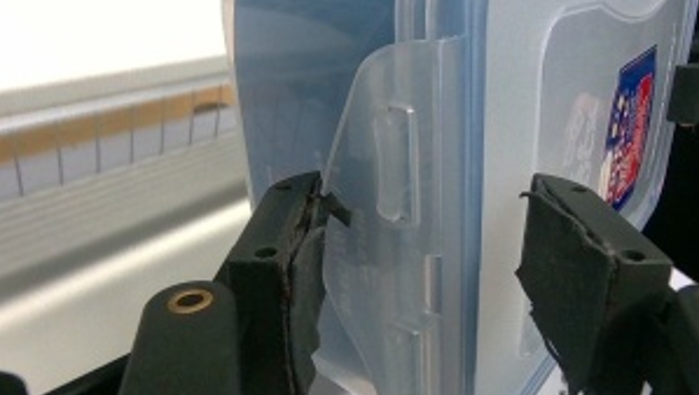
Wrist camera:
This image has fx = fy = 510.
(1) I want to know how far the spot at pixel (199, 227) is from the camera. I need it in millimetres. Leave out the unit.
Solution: 371
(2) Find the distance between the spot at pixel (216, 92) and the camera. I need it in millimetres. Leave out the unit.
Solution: 448
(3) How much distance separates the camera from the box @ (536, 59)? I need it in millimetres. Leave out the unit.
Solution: 110
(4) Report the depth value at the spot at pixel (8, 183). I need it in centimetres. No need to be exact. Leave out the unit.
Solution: 35
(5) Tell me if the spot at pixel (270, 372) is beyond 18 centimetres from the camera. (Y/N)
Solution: N
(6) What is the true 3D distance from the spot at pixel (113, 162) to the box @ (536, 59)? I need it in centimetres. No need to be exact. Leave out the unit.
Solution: 36
